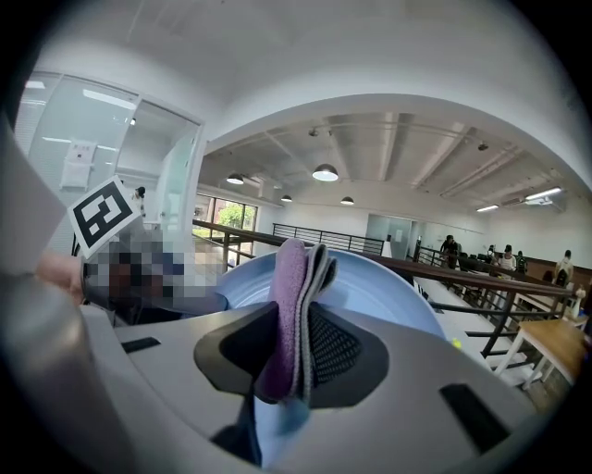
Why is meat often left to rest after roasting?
So it keeps its juices
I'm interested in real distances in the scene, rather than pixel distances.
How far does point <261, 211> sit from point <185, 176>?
6.03 m
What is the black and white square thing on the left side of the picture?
It is a printed square marker with a blocky black and white pattern.
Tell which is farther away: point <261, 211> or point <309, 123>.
point <261, 211>
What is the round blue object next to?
It is next to the folded cloth, just behind the gripper.
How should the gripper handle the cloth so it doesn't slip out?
Keep a firm, steady pinch on the folded layers while moving it slowly.
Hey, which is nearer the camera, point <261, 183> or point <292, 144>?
point <292, 144>
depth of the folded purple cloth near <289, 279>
0.11 m
